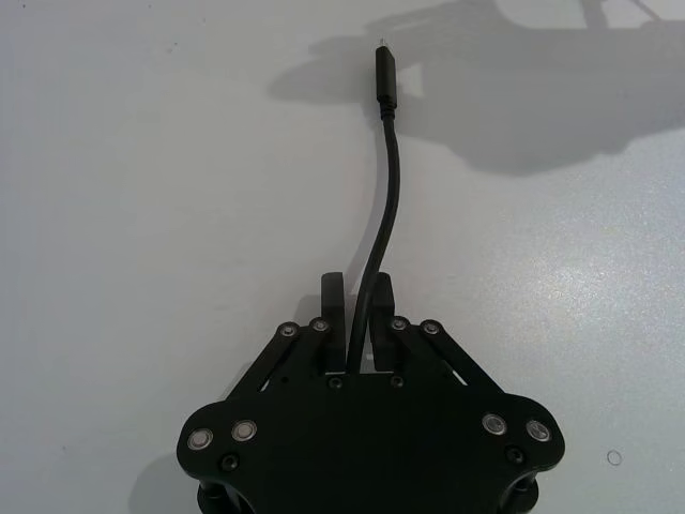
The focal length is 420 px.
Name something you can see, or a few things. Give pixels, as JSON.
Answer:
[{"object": "cord", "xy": [393, 182]}]

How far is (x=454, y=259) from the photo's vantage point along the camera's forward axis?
0.621 feet

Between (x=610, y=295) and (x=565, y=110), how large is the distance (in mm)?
93

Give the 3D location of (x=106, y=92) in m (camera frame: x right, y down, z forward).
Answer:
(-0.128, -0.090, 0.227)

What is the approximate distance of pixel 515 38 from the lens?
222 mm

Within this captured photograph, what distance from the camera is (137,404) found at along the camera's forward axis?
0.184 metres

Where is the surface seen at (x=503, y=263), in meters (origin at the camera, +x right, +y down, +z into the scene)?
(0.072, 0.002, 0.187)

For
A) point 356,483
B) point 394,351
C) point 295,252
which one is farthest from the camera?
point 295,252

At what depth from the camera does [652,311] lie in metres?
0.176

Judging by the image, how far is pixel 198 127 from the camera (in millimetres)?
217

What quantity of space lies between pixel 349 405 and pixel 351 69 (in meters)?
0.177

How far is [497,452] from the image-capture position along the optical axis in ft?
0.319

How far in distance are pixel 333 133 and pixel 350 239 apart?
0.057 meters

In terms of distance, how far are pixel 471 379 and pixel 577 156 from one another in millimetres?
130

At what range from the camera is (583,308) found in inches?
7.01

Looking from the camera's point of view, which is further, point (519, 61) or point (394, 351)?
point (519, 61)

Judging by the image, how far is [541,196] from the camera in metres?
0.195

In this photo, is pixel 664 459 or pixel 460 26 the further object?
pixel 460 26
